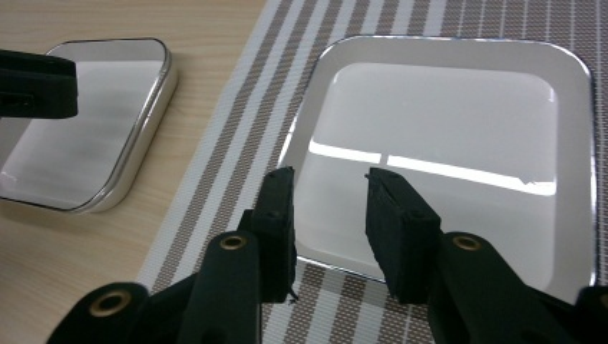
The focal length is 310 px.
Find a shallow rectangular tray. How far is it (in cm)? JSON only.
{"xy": [461, 112], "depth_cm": 18.9}
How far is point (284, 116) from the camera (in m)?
0.222
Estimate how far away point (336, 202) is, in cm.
18.5
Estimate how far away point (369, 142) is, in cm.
19.6
